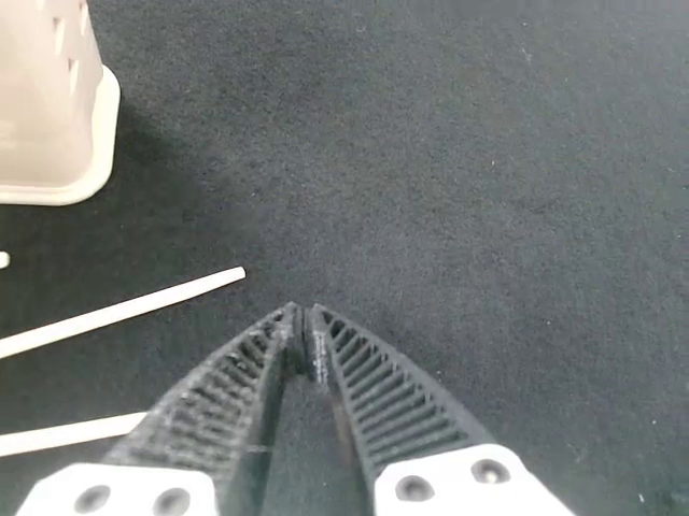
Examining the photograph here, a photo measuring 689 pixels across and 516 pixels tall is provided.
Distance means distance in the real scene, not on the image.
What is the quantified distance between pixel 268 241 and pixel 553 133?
0.160m

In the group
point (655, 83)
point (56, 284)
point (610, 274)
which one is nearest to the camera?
point (56, 284)

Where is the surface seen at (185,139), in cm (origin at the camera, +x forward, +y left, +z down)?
(20.6, 6.4, -4.8)

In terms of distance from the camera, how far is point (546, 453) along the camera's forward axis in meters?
0.180

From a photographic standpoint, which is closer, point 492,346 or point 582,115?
point 492,346

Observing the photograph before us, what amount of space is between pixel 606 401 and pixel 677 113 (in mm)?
185

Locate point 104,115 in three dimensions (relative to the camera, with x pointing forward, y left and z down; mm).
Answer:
(197, 93, -55)

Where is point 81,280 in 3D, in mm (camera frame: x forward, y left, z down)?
(173, 90, 10)

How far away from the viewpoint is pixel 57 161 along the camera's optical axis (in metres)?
0.172

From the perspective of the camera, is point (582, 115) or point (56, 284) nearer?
point (56, 284)

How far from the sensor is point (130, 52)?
0.721 feet

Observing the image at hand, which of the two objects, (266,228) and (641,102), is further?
(641,102)

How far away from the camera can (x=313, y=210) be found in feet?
0.669

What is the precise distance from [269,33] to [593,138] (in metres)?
0.175

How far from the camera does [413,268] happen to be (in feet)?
0.662

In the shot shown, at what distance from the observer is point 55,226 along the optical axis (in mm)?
179

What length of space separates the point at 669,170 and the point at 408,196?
15.0 centimetres

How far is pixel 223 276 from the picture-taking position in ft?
0.602

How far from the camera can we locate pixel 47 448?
14.8 centimetres

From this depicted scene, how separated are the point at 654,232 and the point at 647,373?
0.073 meters

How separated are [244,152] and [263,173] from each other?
1.3 cm

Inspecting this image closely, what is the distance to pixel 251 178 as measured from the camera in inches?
8.05

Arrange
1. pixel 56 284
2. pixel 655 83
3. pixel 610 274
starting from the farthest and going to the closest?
pixel 655 83
pixel 610 274
pixel 56 284
